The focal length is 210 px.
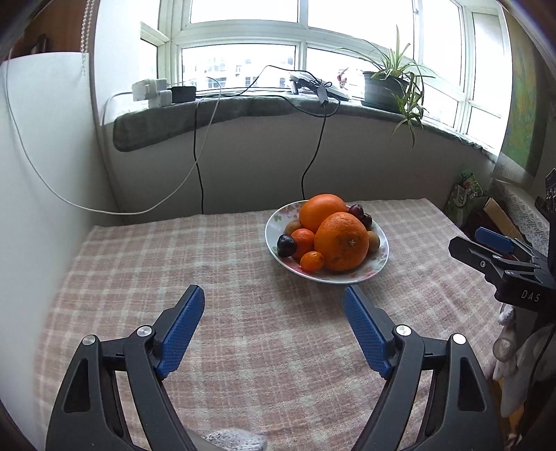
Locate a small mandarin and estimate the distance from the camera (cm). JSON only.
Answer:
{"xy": [303, 239], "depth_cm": 26.8}

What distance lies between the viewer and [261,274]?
276mm

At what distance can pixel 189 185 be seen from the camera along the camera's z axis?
454mm

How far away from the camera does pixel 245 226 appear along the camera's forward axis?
0.356 m

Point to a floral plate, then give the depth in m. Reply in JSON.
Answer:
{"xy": [380, 258], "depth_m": 0.262}

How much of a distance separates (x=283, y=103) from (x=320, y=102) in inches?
3.34

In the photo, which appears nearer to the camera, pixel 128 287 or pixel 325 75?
pixel 128 287

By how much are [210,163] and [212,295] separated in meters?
0.305

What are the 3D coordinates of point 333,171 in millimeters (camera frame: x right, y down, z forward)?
(152, -151, 512)

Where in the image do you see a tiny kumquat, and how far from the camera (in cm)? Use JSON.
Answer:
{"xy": [311, 261], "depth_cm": 23.8}

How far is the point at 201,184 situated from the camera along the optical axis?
1.493 ft

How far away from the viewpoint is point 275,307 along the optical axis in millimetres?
237

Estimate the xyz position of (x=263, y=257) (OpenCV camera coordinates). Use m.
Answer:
(-0.014, 0.038, 0.300)

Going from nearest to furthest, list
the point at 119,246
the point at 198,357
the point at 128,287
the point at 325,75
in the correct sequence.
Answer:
the point at 198,357 < the point at 128,287 < the point at 119,246 < the point at 325,75

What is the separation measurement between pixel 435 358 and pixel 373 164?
56.6 cm

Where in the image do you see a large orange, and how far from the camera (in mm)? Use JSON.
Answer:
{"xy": [341, 241], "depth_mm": 236}

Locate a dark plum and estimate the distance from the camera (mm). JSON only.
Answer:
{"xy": [286, 245], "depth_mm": 251}

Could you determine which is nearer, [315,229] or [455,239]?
[455,239]

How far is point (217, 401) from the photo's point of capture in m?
0.145

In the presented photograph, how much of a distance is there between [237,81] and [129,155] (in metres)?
0.897

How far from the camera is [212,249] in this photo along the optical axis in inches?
12.12

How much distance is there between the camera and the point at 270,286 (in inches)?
10.28
